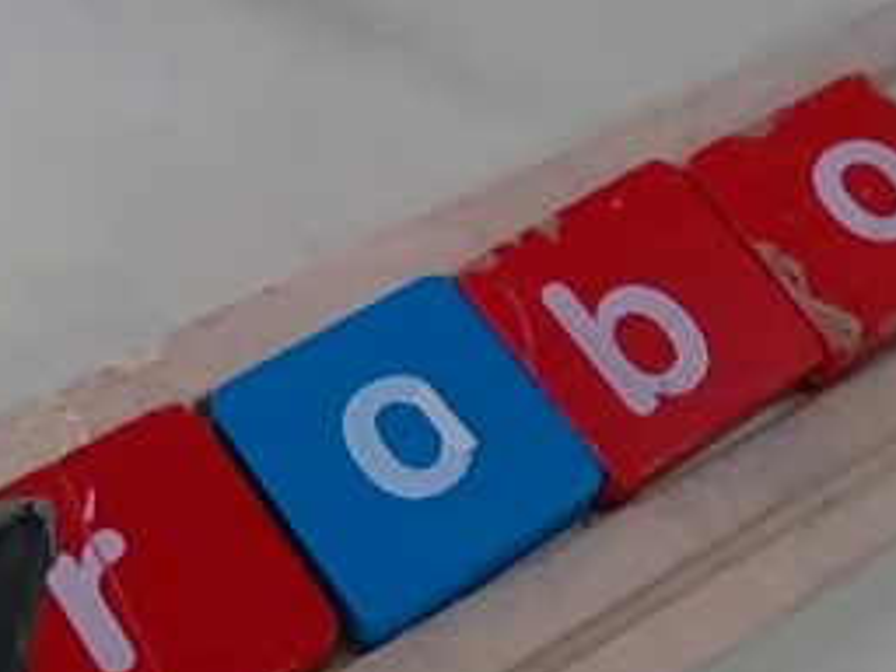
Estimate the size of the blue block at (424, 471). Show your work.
Physical size ≈ 3.2 cm
Edges: (333, 328), (491, 576)
Size in the image = √((491 − 333)² + (576 − 328)²) = 294 px
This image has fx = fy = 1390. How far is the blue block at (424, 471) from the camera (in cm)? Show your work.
Distance = focal length × physical size ÷ size in the image = 1390 × 3.2 ÷ 294 = 15.1 cm
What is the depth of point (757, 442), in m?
0.157
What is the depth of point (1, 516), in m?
0.095
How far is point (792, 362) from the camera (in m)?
0.158
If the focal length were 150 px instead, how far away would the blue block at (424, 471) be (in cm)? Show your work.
Distance = focal length × physical size ÷ size in the image = 150 × 3.2 ÷ 294 = 1.6 cm
